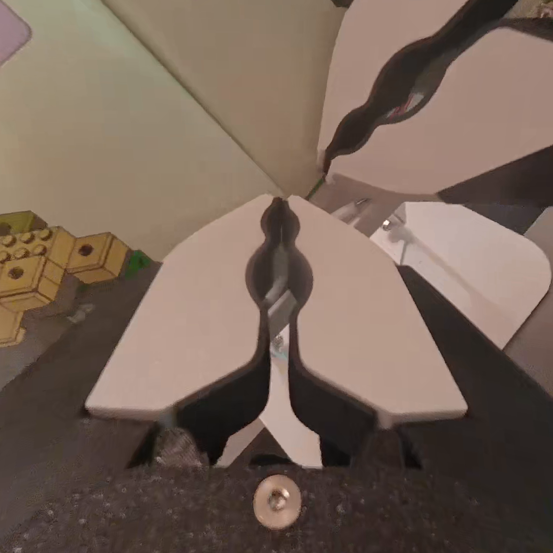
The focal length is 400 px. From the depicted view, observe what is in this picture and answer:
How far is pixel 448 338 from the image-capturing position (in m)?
0.078

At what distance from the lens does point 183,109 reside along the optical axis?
11.3 cm

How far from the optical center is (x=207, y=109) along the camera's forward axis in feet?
0.380

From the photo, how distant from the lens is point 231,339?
7.8 cm

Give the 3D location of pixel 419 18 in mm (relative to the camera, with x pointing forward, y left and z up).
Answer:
(84, -33, 60)

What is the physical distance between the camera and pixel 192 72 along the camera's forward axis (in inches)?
4.29

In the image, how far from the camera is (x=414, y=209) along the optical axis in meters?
0.318

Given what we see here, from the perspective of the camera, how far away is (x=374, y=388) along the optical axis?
0.070 meters

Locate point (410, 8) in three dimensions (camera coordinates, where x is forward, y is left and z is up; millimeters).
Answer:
(85, -31, 63)

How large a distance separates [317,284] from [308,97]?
0.229 feet

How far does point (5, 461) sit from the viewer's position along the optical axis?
61mm

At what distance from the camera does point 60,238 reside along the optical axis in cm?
11.7

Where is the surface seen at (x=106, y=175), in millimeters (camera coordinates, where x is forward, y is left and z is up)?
(113, 49, 30)
